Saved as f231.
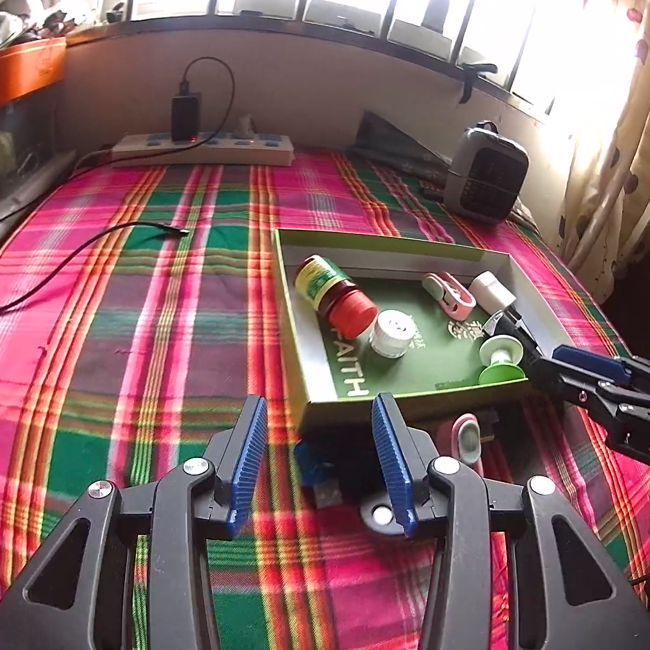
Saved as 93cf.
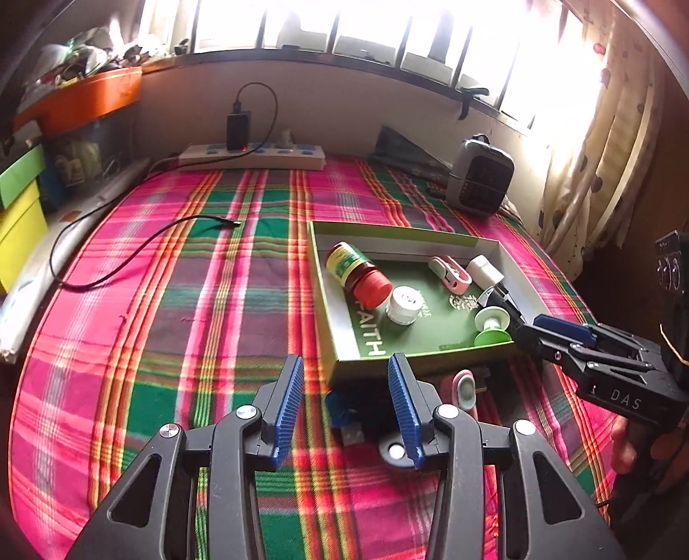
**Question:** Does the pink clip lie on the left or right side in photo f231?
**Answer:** right

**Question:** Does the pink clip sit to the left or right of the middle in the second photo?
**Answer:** right

